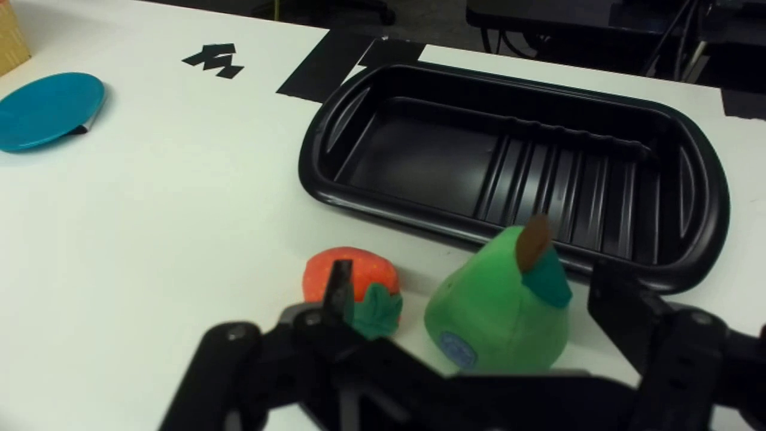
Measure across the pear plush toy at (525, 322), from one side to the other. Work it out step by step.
Real size ≈ 5.4 cm
Edge pixels: (471, 258), (556, 358)
Apparent size = √((556 - 471)² + (358 - 258)²) = 131 px
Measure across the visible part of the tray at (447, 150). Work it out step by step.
Real size ≈ 24.9 cm
Edge pixels: (305, 138), (729, 210)
Apparent size = √((729 - 305)² + (210 - 138)²) = 430 px
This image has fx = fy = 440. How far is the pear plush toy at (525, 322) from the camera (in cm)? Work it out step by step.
Distance from the camera = focal length × real size / apparent size = 440 × 5.4 / 131 = 18.1 cm
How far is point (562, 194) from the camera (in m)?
0.285
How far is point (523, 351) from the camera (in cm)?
17.4
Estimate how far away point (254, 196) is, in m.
0.302
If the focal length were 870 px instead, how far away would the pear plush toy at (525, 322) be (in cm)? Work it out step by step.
Distance from the camera = focal length × real size / apparent size = 870 × 5.4 / 131 = 35.9 cm
